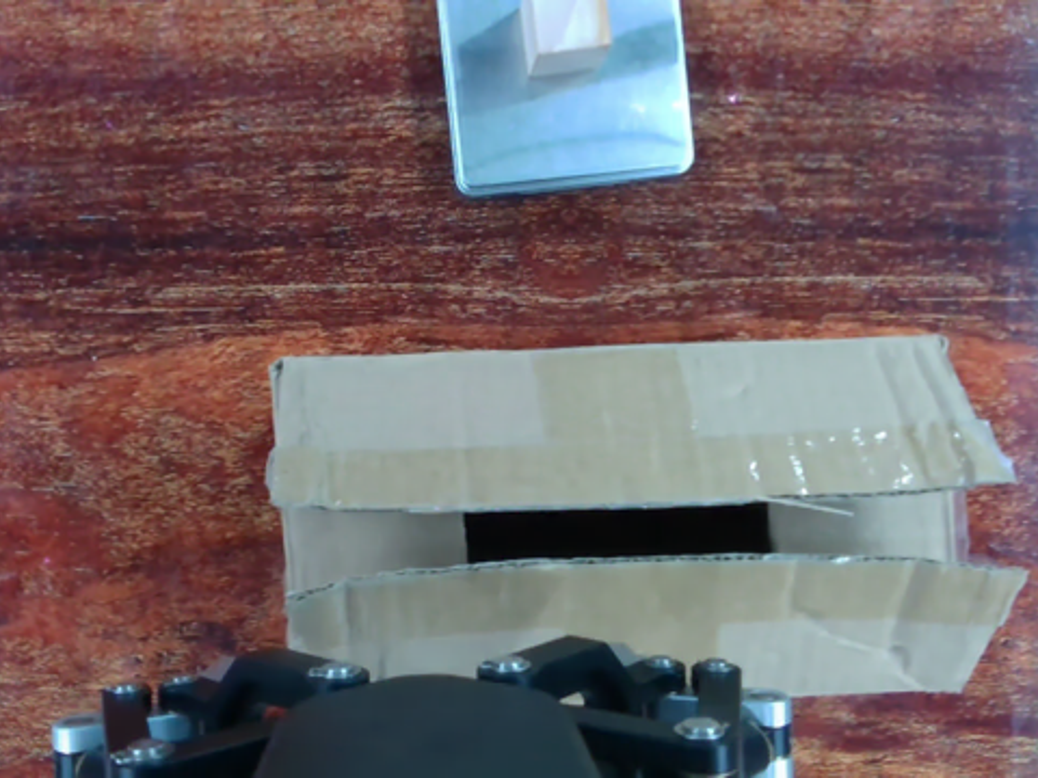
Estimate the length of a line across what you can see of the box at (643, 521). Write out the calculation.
Real size ~ 20.8 cm
Opposite edges: (283, 532), (962, 513)
Size in the image = sqrt((962 - 283)**2 + (532 - 513)**2) = 679 px
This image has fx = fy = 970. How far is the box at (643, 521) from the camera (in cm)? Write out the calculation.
Depth = focal length * real size / size in the image = 970 * 20.8 / 679 = 29.7 cm
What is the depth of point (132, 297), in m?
0.45
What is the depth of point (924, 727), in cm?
45.4
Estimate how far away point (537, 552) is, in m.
0.32
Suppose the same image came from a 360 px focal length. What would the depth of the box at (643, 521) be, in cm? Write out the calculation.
Depth = focal length * real size / size in the image = 360 * 20.8 / 679 = 11.0 cm
